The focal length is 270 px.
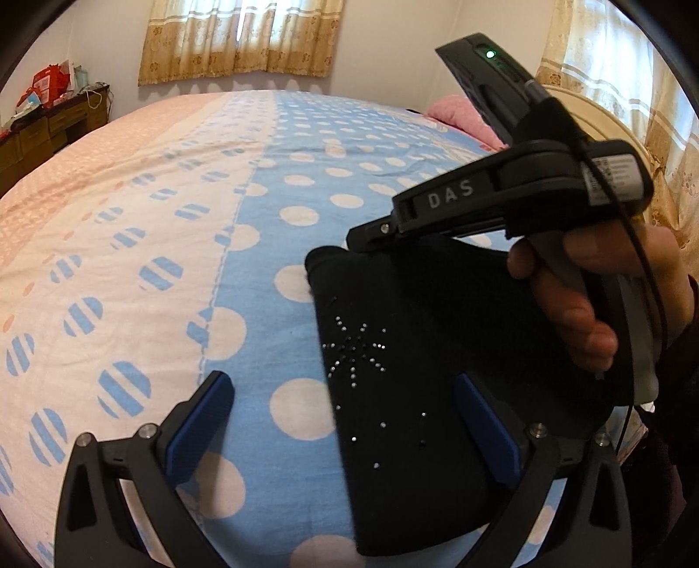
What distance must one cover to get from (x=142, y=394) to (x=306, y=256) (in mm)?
125

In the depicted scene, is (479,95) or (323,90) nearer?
(479,95)

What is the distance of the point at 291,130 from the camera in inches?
15.58

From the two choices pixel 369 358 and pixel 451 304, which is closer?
pixel 369 358

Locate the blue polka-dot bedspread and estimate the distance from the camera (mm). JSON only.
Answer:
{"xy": [280, 184], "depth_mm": 242}

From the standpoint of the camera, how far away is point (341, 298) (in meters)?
0.14

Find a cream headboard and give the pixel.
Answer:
[612,118]

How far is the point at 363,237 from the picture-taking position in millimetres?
165

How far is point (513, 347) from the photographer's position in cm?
13.8

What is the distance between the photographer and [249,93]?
2.720 ft

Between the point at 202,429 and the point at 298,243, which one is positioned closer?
the point at 202,429

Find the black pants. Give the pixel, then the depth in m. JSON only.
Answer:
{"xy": [420, 376], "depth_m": 0.117}

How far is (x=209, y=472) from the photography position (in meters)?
0.08

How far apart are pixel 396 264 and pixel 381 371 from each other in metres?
0.07

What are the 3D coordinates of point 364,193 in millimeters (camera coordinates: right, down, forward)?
(25, -109, 261)

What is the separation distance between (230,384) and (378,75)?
2.41m

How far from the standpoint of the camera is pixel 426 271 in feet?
0.53

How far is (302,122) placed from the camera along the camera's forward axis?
18.11 inches

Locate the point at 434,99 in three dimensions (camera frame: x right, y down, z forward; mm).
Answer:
(826, -1747, 1763)

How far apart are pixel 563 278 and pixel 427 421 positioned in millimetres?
95
